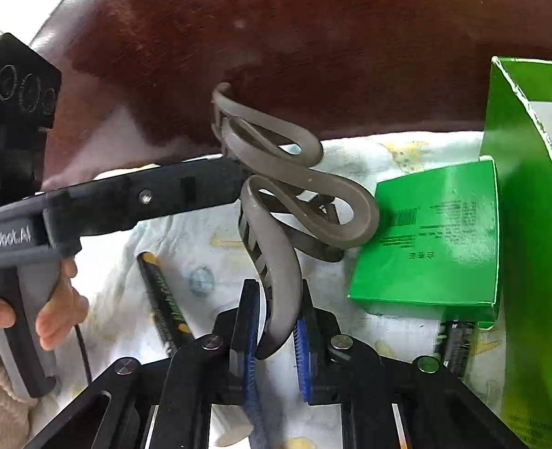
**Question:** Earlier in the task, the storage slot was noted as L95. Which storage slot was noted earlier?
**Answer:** The storage slot noted earlier was L95.

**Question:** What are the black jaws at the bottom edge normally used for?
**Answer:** They are normally used for gripping and holding things.

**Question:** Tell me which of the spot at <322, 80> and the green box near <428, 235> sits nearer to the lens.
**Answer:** the green box near <428, 235>

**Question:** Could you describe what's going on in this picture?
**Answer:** A grey looped, strap-like object stands up in the middle of the view, above a pale patterned cloth. Green boxes are on the right, and some fingers show at the left edge beside a dark arm-like device. A shiny dark brown surface fills the background.

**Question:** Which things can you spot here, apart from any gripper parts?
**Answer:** I can see a grey looped strap-like object, green boxes, a patterned cloth, slim pen-like items, part of a hand and a shiny brown surface.

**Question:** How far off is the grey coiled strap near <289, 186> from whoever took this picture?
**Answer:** around 11.0 cm

